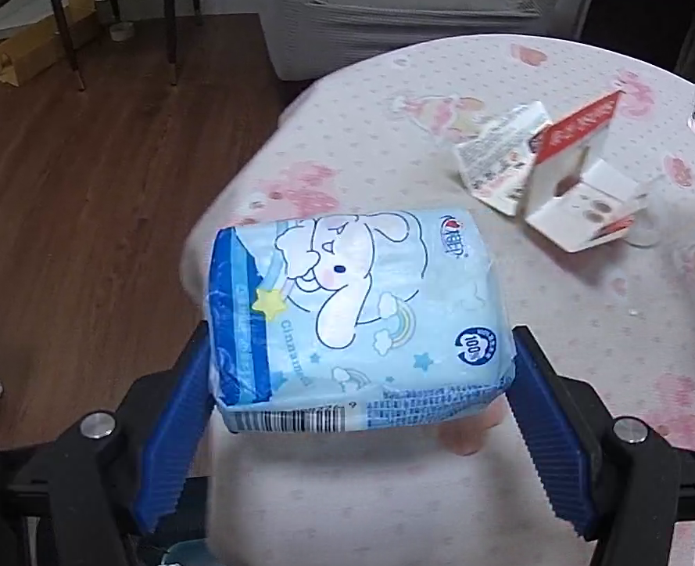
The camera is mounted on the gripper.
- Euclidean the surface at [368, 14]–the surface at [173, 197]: 21.8 inches
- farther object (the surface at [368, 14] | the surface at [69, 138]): the surface at [69, 138]
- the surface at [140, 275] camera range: 31.9 inches
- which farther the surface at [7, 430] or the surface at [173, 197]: the surface at [173, 197]
